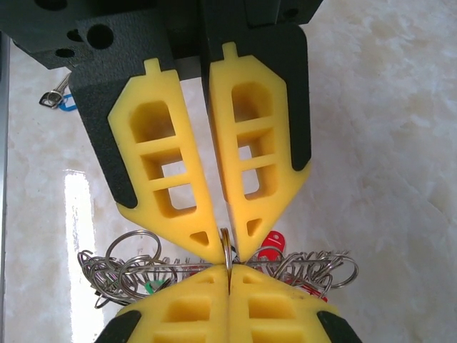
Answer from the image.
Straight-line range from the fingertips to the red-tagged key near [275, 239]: 19.9 cm.
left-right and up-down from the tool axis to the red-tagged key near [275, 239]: 4.7 cm to the right and 11.1 cm down.
